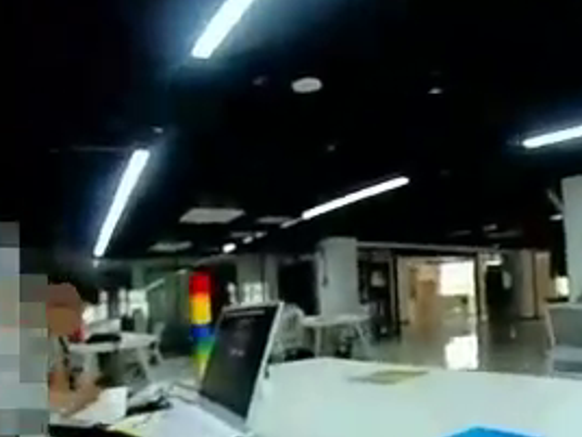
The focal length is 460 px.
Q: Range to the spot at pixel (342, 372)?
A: around 59.6 in
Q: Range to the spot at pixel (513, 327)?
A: around 163.3 in
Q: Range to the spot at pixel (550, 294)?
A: around 162.7 in
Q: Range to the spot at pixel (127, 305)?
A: around 225.1 in
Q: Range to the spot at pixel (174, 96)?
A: around 137.5 in
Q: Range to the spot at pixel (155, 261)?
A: around 239.2 in
